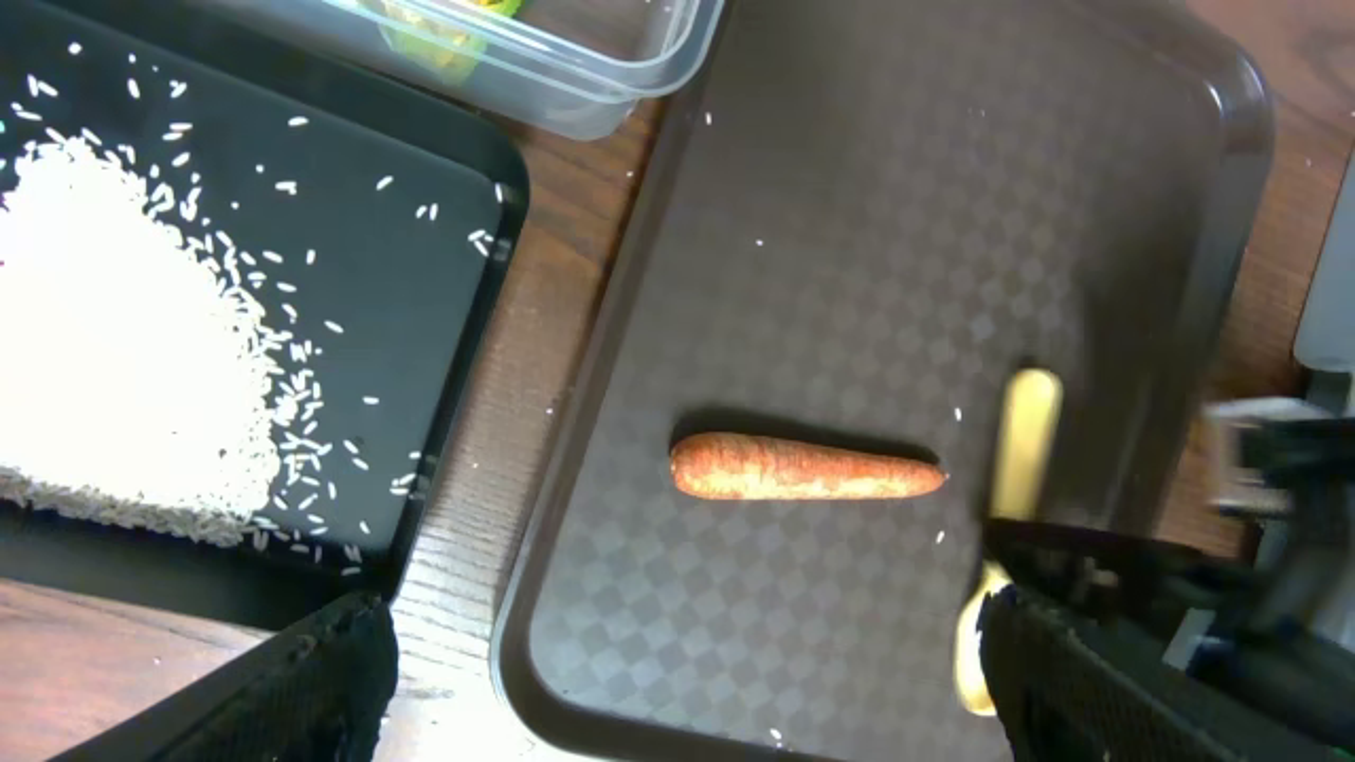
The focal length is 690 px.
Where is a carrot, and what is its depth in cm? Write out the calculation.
Location: (731, 466)
Edges: (808, 445), (808, 498)
Size in pixels = 498 - 445 = 53 px
Physical size ≈ 2.3 cm
Depth = focal length × physical size / size in pixels = 690 × 2.3 / 53 = 29.9 cm
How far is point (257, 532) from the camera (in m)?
0.260
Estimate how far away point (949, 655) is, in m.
0.338
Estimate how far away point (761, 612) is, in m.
0.313
